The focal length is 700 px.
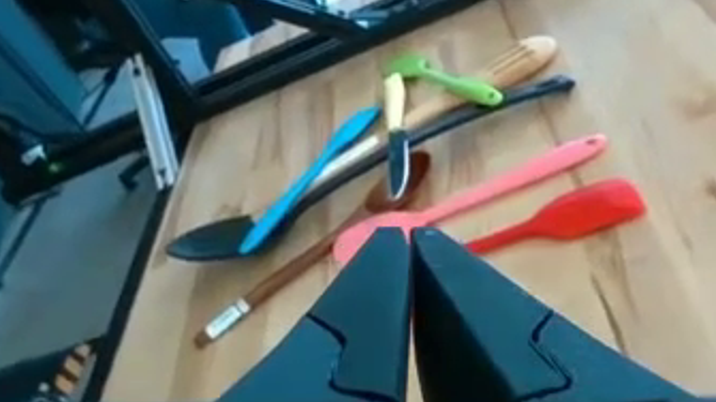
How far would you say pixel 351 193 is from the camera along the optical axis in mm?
571

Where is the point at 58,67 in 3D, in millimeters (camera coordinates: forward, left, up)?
(3551, 1553, 693)

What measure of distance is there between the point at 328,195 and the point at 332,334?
1.676ft

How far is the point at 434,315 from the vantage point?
89 mm

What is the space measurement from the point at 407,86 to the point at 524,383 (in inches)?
24.25

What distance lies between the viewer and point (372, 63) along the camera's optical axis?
0.73 m

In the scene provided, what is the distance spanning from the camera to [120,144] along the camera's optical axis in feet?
2.80

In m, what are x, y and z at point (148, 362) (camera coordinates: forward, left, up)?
(0.533, 0.158, -0.120)

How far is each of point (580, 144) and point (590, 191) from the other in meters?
0.05

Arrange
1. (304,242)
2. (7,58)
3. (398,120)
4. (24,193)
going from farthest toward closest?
(7,58) > (24,193) > (398,120) > (304,242)

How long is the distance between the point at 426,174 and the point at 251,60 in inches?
14.87

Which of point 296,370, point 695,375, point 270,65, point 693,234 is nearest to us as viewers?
point 296,370

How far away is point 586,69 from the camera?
0.55m

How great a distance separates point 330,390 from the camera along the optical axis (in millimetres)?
62

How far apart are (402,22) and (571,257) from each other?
1.309 ft

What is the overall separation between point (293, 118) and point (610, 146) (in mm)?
344

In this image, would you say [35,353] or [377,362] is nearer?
[377,362]

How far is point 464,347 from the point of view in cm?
7.8

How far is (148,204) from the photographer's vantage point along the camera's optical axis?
72.4 cm

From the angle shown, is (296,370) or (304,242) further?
(304,242)

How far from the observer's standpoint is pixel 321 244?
1.749 ft

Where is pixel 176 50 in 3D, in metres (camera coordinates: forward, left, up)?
(0.788, 0.209, 0.173)

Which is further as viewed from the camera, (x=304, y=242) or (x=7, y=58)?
(x=7, y=58)
